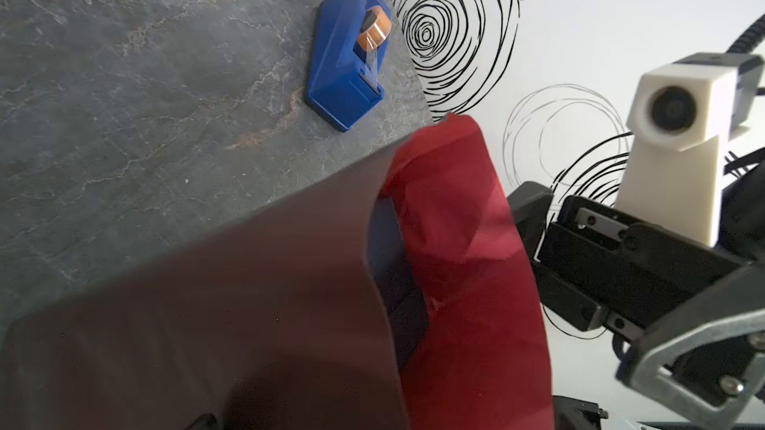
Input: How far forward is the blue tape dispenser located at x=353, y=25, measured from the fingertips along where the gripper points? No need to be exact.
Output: 14in
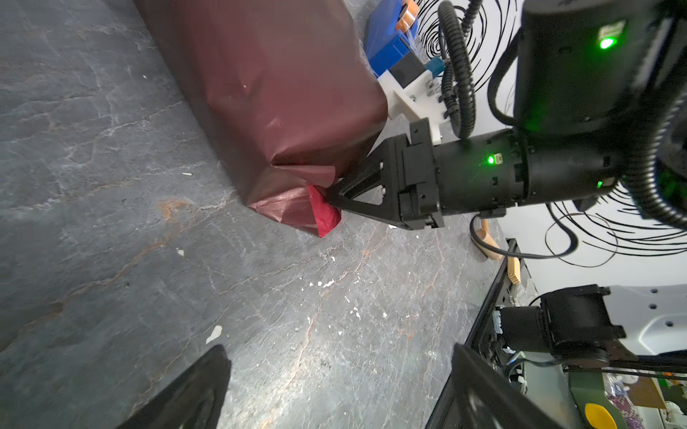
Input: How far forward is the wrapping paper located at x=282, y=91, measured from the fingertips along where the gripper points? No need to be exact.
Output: 4in
